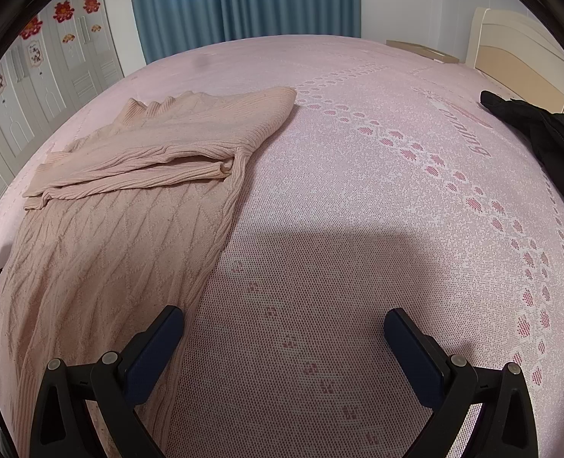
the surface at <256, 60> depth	49.1 cm
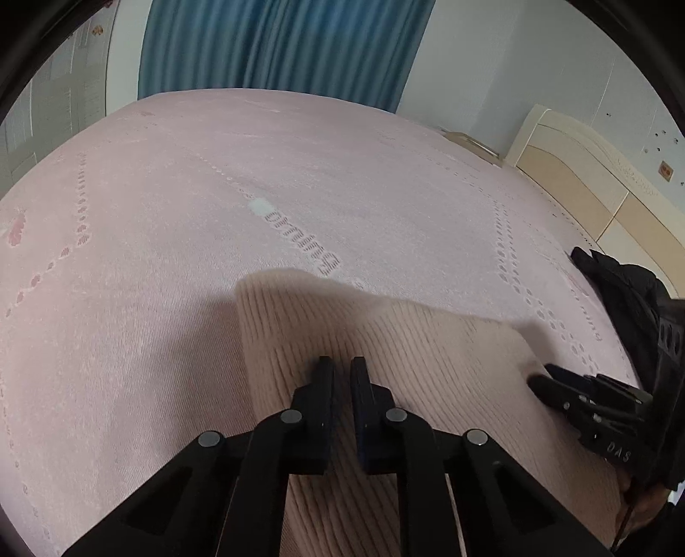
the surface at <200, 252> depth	19.4 cm
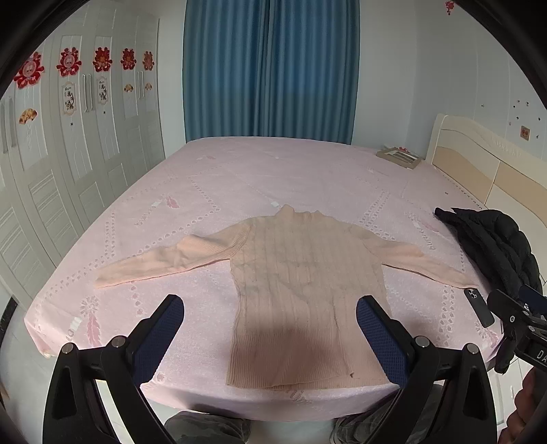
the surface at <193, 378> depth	27.7 cm
